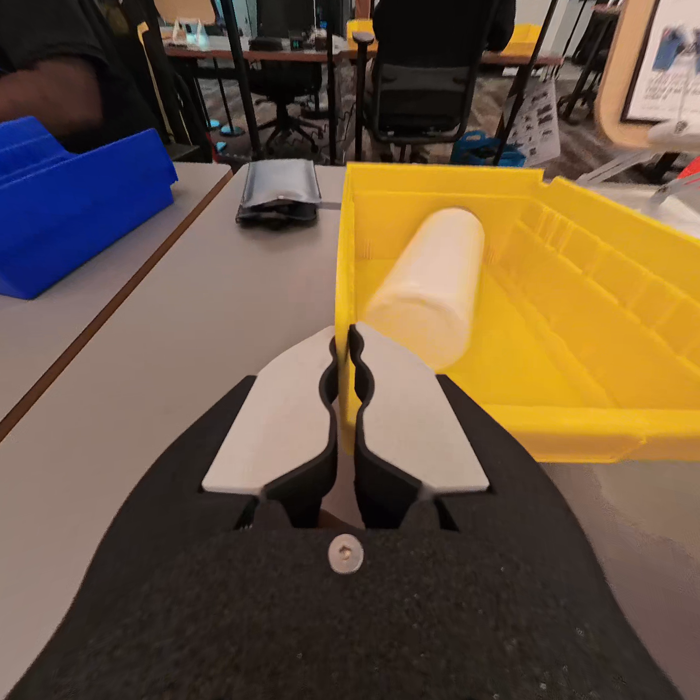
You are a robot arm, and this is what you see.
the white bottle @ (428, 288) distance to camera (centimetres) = 19.1
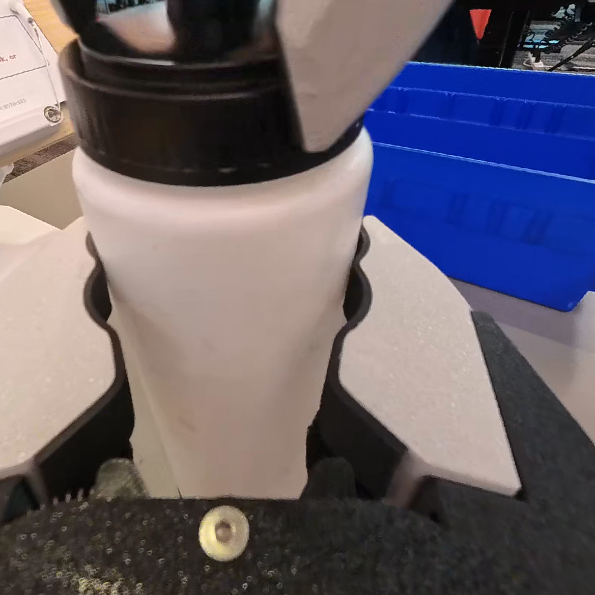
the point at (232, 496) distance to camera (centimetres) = 15.4
